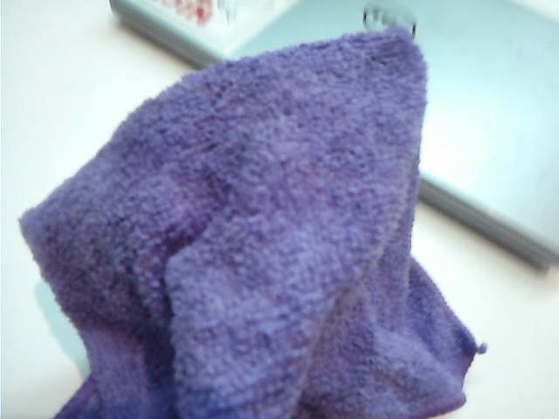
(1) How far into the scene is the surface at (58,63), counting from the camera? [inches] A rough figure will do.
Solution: 10 inches
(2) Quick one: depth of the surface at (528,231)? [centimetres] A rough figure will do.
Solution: 21 centimetres
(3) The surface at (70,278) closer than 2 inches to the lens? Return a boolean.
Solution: false
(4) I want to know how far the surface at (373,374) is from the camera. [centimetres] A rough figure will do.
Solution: 13 centimetres
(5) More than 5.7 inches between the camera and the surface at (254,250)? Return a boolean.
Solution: false
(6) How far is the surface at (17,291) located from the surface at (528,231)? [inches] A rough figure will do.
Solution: 10 inches
